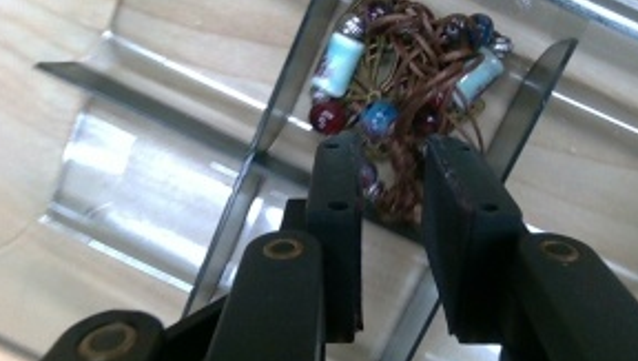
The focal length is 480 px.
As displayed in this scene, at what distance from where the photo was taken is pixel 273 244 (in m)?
0.075

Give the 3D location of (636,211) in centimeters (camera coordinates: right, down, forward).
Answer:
(9.1, 0.9, 13.2)

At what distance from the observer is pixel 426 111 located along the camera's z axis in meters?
0.118

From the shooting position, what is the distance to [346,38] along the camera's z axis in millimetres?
128

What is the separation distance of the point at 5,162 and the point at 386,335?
13.4 centimetres

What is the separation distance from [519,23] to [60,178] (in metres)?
0.146

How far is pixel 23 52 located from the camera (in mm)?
151

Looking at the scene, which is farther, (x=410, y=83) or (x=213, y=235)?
(x=213, y=235)

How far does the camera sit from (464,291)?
0.079 meters

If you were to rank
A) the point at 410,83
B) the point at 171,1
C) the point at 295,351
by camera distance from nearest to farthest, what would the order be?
the point at 295,351 < the point at 410,83 < the point at 171,1

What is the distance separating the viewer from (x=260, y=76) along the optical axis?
14.0 cm

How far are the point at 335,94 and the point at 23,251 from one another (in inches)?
4.64

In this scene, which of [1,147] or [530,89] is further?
[1,147]

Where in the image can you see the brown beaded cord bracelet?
(406, 76)

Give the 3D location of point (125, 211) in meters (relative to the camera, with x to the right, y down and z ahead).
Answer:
(-0.061, 0.010, 0.157)

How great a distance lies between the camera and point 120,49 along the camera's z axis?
145mm

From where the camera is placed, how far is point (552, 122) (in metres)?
0.130
